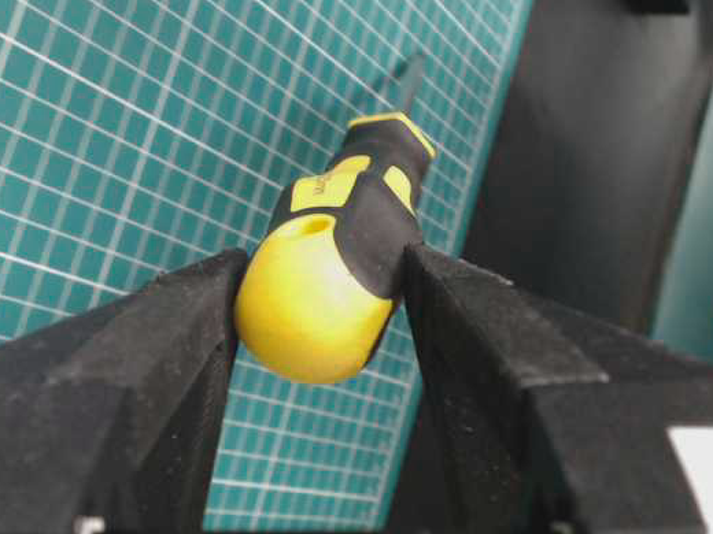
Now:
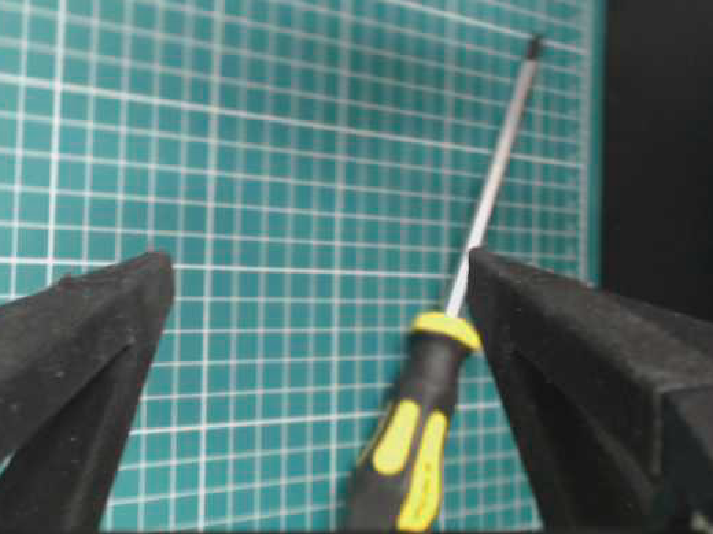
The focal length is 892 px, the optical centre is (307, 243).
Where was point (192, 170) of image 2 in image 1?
[107, 182]
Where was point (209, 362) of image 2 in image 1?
hidden
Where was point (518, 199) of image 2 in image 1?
hidden
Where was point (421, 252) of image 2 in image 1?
hidden
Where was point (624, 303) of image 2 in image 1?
on the gripper
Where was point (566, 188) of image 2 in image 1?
hidden
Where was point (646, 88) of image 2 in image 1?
[498, 214]
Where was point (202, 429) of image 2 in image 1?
hidden
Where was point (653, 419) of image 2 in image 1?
on the gripper
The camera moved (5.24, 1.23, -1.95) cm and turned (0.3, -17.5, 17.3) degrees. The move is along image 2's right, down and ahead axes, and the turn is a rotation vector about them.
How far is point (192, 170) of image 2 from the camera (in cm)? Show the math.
In image 1: (107, 182)
Lens distortion: small
Corrected for the turn = (107, 182) rotated by (-0.3, 17.5, -17.3) degrees = (371, 208)
Parallax in x = 371 − 192 = 179 px
Pixels from centre = 371 − 307 = 64 px
Depth = (focal length × move right − pixels from centre × move ahead) / parallax = (892 × 5.24 − 64 × (-1.95)) / 179 = (4674.08 − (-124.8)) / 179 = 4798.88 / 179 = 26.8 cm
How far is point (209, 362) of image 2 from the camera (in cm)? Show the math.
In image 1: hidden, so can't triangulate
Estimated depth ≈ 27.3 cm
